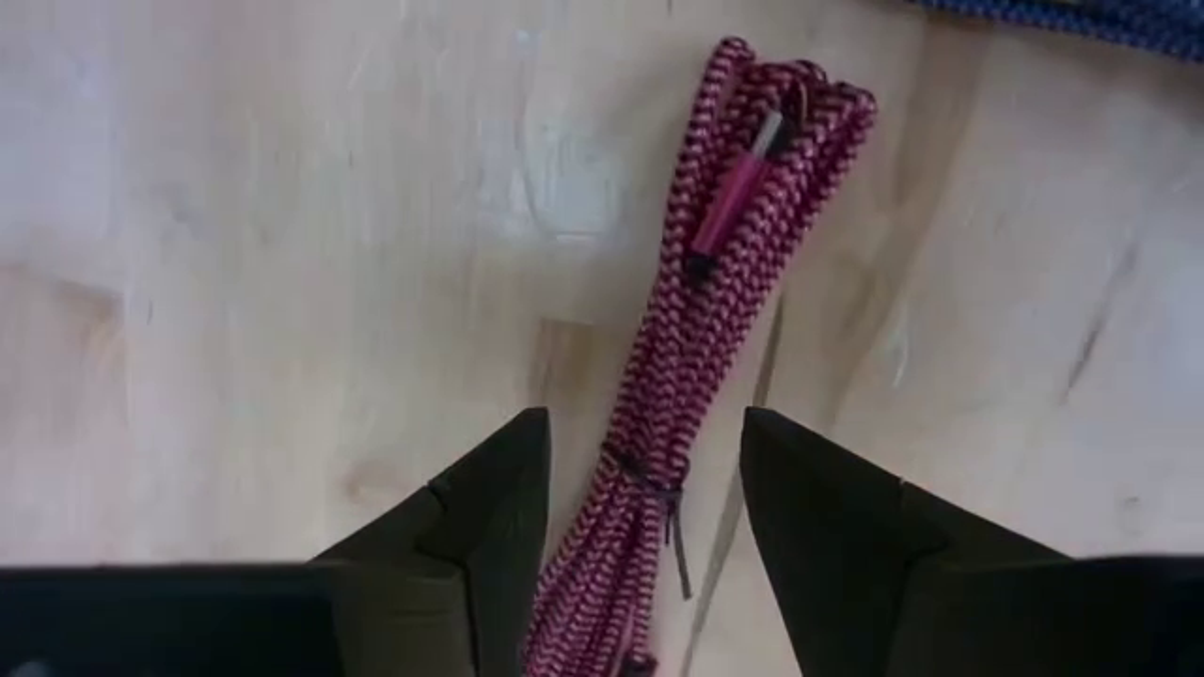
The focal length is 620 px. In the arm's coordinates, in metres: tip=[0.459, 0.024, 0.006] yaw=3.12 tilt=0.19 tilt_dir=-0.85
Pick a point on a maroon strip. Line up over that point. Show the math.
Maroon strip: at (687, 358)
Where the gripper would land: (659, 439)
Offset right in the image ≈ 0.004 m
Offset up in the image ≈ 0.015 m
Image right, in the arm's axes = (cos(yaw), sin(yaw)) = (cos(3.12), sin(3.12)) = (-1.000, 0.022)
Image up, in the arm's axes = (-sin(yaw), cos(yaw)) = (-0.022, -1.000)
Move = offset right · image right + offset up · image up = 0.004 · (-1.000, 0.022) + 0.015 · (-0.022, -1.000) = (-0.004, -0.015) m
Goal = tip + move = (0.459, 0.024) + (-0.004, -0.015) = (0.455, 0.009) m
Distance to move = √((-0.004)² + (-0.015)²) = 0.016 m
Already lined up (within 0.02 m)? 0.016 < 0.02, so yes
